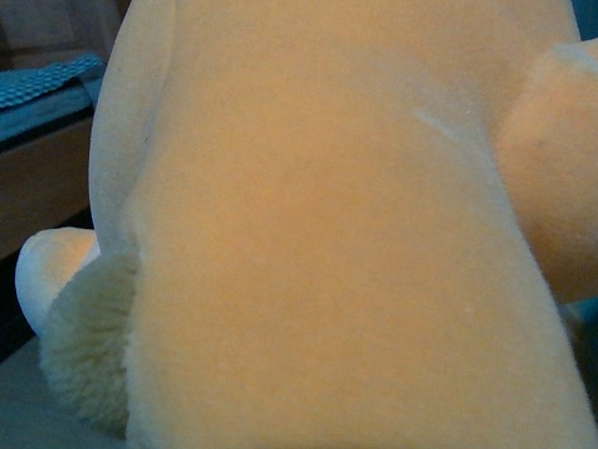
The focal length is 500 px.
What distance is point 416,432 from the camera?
2.63 inches

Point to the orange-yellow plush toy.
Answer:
[358, 250]

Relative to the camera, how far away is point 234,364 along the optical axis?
0.233 feet

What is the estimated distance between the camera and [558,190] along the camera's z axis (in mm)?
88

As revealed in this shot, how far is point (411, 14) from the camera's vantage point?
8.2 cm

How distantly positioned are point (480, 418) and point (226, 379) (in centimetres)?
3.6

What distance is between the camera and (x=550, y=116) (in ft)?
0.295

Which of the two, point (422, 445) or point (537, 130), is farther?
point (537, 130)

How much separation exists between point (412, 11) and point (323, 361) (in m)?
0.057

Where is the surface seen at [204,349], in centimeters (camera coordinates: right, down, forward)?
(-1.4, 1.8, 7.2)

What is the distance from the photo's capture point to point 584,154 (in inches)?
3.40

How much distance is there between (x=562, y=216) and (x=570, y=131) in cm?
1.5

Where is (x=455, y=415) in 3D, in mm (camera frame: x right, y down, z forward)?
(22, 26, 68)

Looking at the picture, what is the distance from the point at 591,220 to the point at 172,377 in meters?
0.075

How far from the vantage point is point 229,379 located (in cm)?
7.1

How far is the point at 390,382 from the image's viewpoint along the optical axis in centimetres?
6.8
